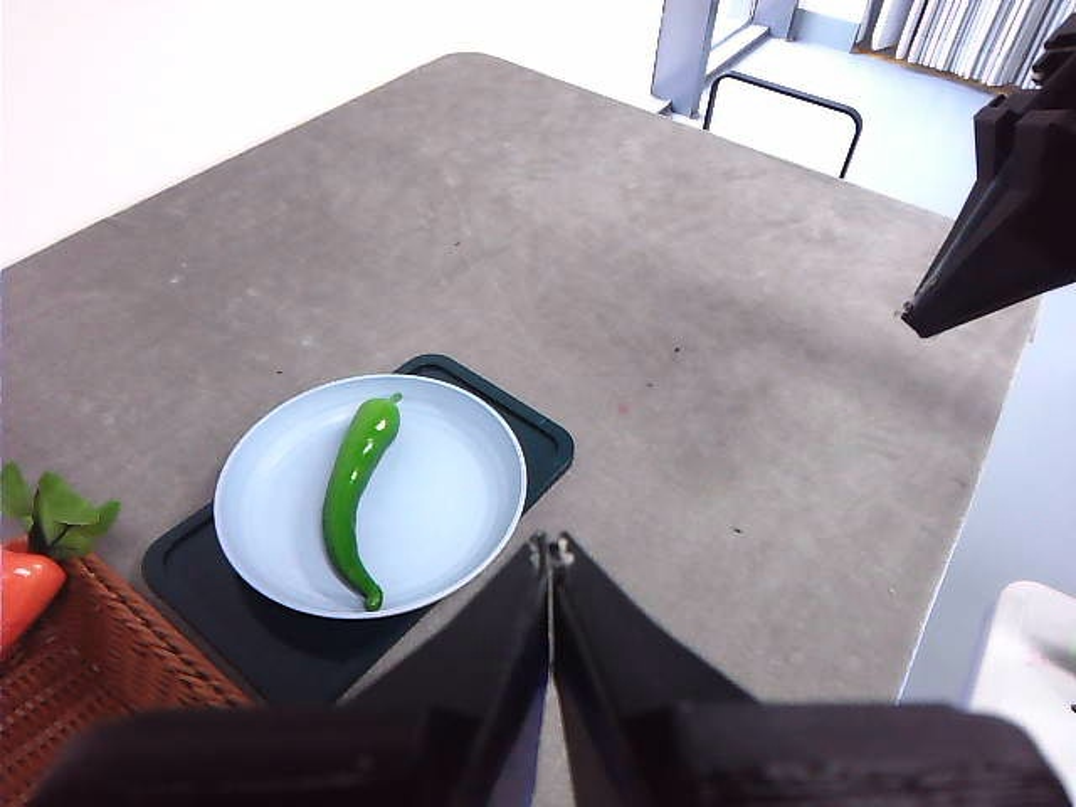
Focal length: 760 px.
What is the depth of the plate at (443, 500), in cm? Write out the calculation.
True size ≈ 20.3 cm
Opposite edges: (219, 534), (522, 458)
Apparent size = √((522 - 219)² + (534 - 458)²) = 312 px
Depth = focal length × true size / apparent size = 760 × 20.3 / 312 = 49.4 cm
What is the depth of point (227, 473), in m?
0.512
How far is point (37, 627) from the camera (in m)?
0.439
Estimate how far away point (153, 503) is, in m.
0.523
